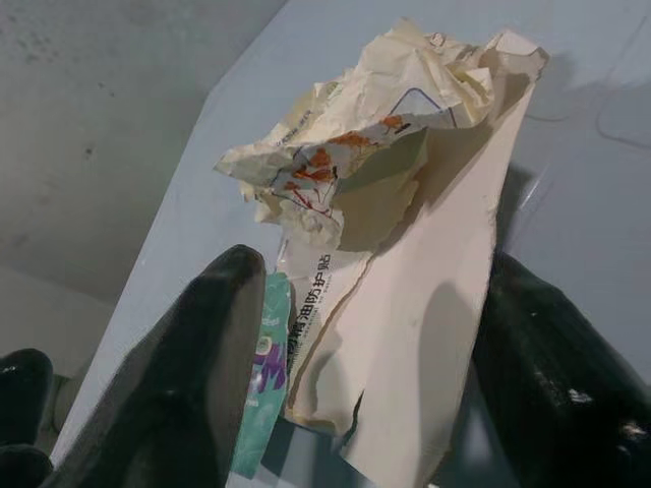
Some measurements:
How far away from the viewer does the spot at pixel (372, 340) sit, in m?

0.155

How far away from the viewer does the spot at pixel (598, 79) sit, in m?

0.136

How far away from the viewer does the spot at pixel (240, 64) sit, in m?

0.689

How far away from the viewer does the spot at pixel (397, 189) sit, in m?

0.162

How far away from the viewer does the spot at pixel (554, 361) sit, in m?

0.063

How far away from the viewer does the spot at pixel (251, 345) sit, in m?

0.089

